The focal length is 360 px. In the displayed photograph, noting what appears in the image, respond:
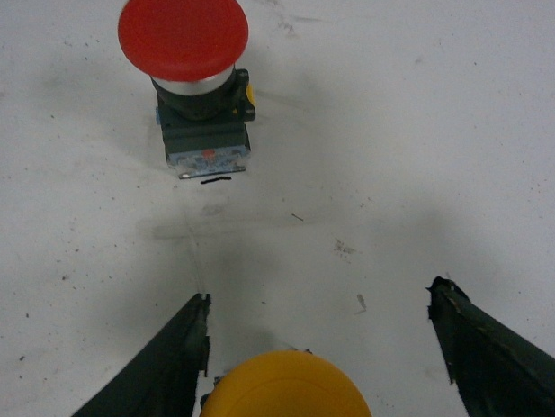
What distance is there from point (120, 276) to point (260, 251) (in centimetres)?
6.1

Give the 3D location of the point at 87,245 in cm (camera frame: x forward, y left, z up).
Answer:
(15.5, 8.3, -1.6)

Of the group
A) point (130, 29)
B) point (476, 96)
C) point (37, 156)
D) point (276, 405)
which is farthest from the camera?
point (476, 96)

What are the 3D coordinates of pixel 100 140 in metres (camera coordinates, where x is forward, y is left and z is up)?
(0.173, 0.086, 0.033)

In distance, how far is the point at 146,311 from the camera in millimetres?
148

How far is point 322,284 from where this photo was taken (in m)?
0.158

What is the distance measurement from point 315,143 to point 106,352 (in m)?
0.133

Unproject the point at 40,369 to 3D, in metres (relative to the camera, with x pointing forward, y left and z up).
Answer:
(0.137, 0.093, -0.063)

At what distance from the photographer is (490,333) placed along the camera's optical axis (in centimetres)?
7.7

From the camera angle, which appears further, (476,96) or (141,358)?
(476,96)

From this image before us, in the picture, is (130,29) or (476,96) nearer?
(130,29)

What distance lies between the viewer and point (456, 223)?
173mm

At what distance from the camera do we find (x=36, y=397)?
0.133 meters

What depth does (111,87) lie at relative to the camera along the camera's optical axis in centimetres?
18.3

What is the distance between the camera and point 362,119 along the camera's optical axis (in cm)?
19.0

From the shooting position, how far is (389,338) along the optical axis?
15.2 cm

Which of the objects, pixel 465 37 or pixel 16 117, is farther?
pixel 465 37

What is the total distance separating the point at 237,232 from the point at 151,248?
0.039m

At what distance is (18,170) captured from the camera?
164mm

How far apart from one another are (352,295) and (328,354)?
2.7cm

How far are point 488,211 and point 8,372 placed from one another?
0.222 m

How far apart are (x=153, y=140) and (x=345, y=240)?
4.11 inches

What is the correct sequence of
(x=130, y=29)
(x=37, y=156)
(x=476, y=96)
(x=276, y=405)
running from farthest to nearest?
(x=476, y=96) → (x=37, y=156) → (x=130, y=29) → (x=276, y=405)
